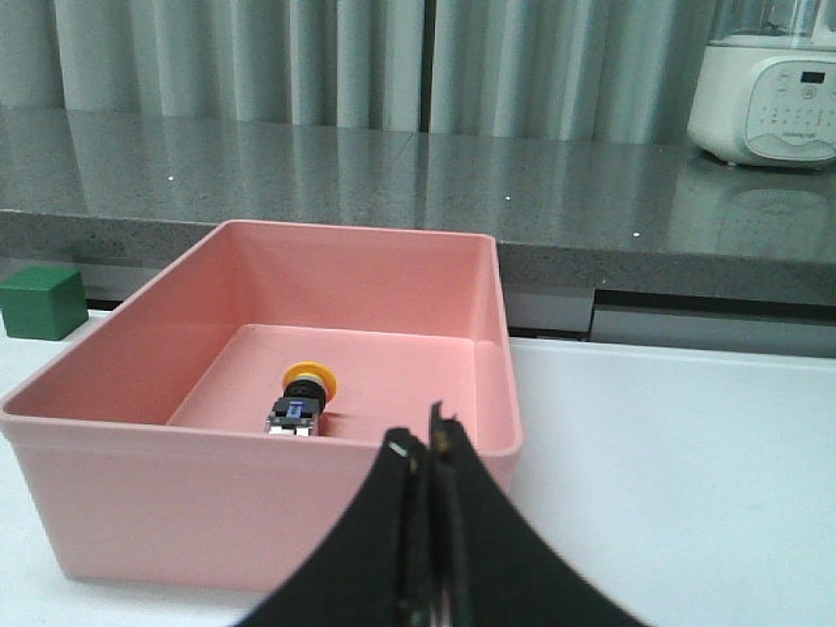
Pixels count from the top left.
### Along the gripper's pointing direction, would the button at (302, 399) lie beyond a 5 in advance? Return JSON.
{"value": true}

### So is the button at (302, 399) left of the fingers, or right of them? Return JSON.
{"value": "left"}

